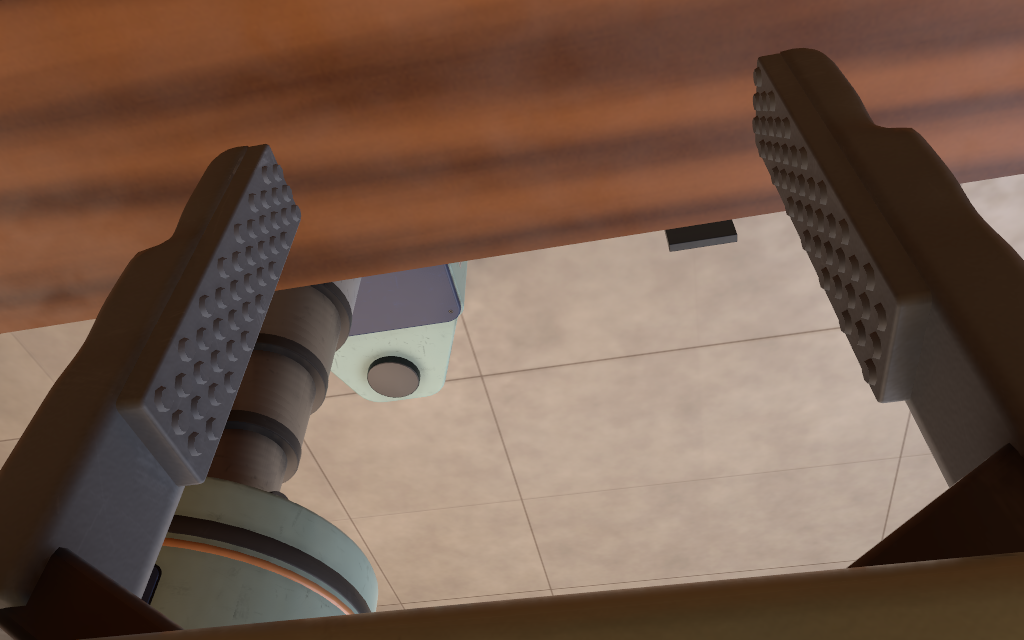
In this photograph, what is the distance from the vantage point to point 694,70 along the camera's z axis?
344 millimetres

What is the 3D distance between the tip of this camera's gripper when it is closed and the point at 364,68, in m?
0.237

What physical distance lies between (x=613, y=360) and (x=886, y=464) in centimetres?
84.1

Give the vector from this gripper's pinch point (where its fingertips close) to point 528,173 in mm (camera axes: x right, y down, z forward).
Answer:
(8, -42, 248)

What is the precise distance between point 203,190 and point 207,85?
0.261 m

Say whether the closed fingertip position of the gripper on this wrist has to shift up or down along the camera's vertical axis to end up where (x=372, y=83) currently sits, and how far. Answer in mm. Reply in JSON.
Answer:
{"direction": "up", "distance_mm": 77}

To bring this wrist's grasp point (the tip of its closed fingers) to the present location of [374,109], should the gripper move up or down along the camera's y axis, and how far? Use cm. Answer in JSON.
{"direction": "up", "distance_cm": 6.7}

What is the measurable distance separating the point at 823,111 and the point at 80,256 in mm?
416

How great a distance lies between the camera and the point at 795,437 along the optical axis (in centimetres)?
194.5

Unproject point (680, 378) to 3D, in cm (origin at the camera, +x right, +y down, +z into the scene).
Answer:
(39.5, 13.7, 180.4)

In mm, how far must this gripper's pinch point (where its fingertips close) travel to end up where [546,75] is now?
229

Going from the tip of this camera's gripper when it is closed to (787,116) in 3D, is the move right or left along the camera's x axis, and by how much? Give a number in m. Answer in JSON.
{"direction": "right", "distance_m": 0.039}

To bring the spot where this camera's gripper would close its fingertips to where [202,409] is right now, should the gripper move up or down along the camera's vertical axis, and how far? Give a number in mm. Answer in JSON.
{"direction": "down", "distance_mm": 42}

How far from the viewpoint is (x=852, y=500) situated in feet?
6.973

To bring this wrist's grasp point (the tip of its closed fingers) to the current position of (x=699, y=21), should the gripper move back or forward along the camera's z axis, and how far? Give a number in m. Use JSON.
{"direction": "forward", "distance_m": 0.198}

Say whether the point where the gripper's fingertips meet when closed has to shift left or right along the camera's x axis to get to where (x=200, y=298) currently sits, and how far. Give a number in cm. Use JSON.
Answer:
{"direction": "left", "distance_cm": 4.1}

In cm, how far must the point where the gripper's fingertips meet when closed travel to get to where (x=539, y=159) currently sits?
24.8

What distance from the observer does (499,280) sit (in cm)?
160.9

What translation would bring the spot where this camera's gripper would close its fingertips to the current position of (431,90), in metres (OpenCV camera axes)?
(-0.037, -0.074, 0.219)

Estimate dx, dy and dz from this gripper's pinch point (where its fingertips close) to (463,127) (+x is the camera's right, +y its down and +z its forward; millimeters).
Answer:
(-23, -61, 232)
